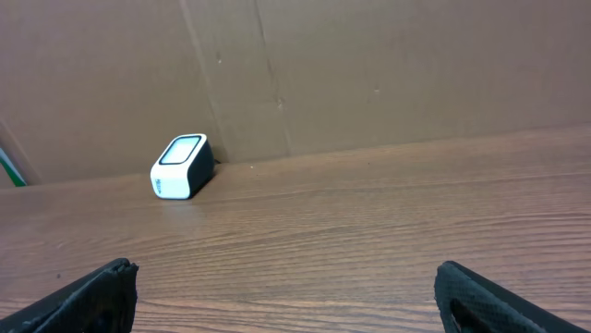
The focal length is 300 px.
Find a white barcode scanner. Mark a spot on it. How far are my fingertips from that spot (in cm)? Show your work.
Where the fingertips would meet: pixel (292, 275), depth ≈ 9.5 cm
White barcode scanner: pixel (181, 172), depth ≈ 55.2 cm
Forward = object depth - fingertip depth = 55.2 - 9.5 = 45.7 cm
Right of the fingertips ≈ -20.5 cm
Down from the fingertips ≈ -2.1 cm
Straight-line distance = sqrt(forward^2 + right^2 + down^2) = sqrt(45.7^2 + (-20.5)^2 + (-2.1)^2) = 50.1 cm
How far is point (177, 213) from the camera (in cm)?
53.2
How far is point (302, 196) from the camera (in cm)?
49.7
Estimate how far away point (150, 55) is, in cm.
62.4
